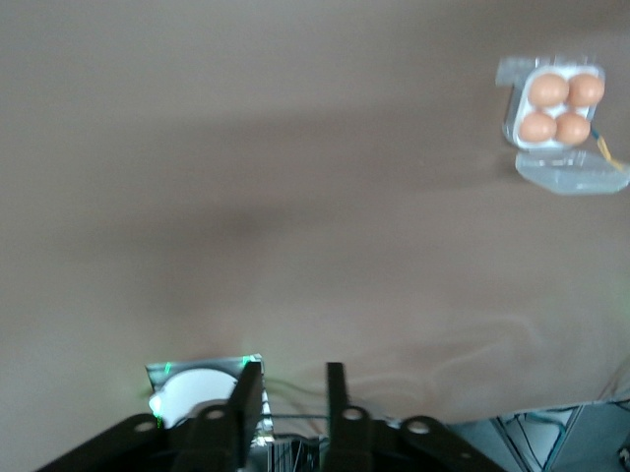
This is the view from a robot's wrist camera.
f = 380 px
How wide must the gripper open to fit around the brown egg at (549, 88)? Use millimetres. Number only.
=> 47
